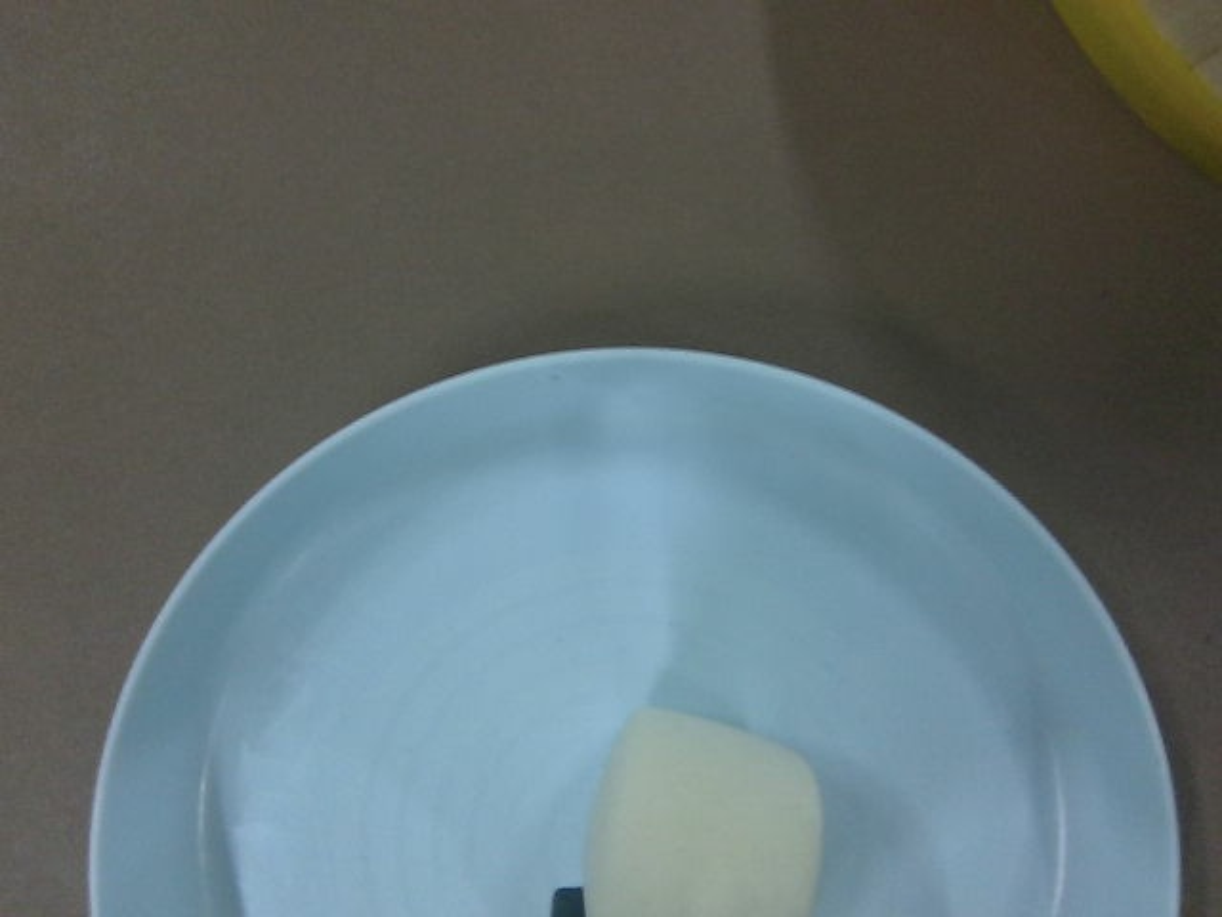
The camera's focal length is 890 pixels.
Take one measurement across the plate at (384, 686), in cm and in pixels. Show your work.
Physical span: about 16.0 cm
Opposite edges: (151, 633), (1116, 633)
Span in pixels = 1116 - 151 = 965 px
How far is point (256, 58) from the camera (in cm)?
16.4
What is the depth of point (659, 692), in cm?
16.7
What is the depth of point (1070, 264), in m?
0.164
